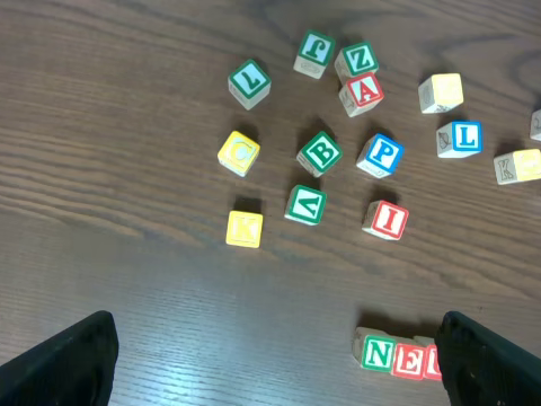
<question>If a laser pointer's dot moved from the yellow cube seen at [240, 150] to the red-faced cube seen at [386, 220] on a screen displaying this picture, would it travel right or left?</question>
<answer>right</answer>
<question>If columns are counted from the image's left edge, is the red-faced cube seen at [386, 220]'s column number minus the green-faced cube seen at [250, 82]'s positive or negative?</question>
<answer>positive</answer>
